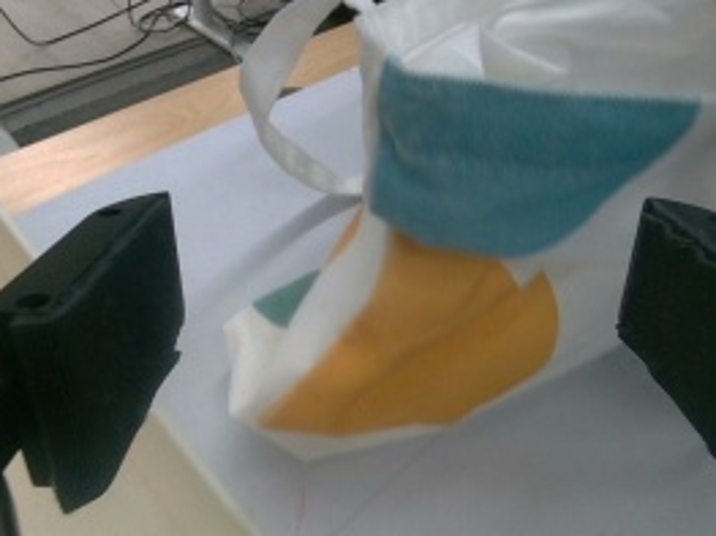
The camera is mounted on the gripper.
(1) From the camera's point of view, which is nearer: point (257, 488) or point (573, 77)?
Solution: point (257, 488)
(2) Find the distance between point (325, 531) and the camera. I need it in centimetres. Number only.
Solution: 26.4
(3) Distance from camera: which is greater, point (681, 319) or point (475, 175)?
Solution: point (475, 175)
(4) What depth would a depth sensor at the camera report for point (17, 444)? I need it in centimetres. Number only.
Solution: 7.4
